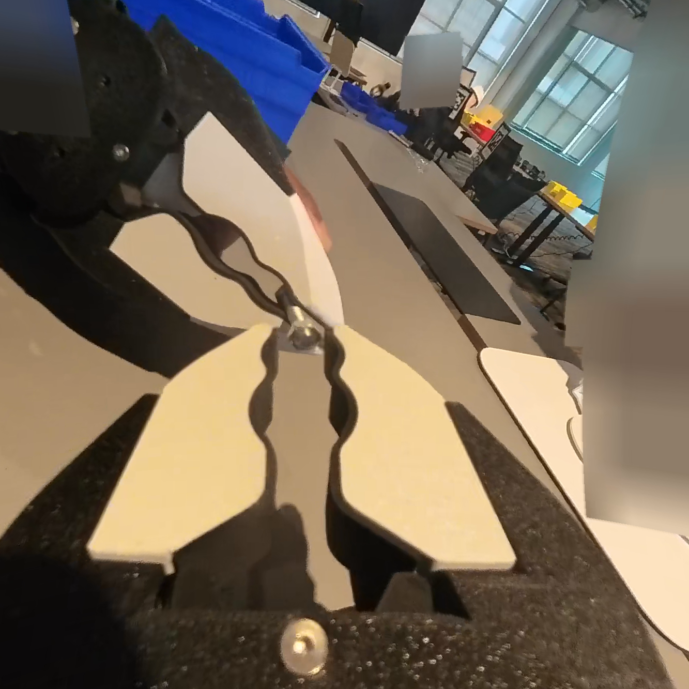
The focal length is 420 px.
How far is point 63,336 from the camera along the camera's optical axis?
0.183 m

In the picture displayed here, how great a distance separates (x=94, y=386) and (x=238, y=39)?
0.342 m

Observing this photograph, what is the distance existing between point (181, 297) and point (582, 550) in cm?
14.4

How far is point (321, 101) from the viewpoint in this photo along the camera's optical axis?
3.241 metres

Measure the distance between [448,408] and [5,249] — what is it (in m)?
0.233

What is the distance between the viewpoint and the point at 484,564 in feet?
0.207

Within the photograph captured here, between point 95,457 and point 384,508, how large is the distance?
0.053 metres

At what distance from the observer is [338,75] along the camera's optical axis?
3461 mm

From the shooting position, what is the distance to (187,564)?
0.196 ft

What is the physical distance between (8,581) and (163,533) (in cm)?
2.1

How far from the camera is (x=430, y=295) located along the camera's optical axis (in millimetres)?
413

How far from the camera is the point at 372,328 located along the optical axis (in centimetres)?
32.0

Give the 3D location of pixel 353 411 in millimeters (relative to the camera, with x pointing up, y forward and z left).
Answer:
(-14, 89, -2)

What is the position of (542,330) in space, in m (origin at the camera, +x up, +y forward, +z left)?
(0.015, 0.493, -0.219)

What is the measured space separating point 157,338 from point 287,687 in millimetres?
194

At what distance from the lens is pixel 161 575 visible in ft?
0.189

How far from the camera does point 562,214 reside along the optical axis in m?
4.514

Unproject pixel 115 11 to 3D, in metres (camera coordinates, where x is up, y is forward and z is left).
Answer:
(0.111, 0.135, 0.077)
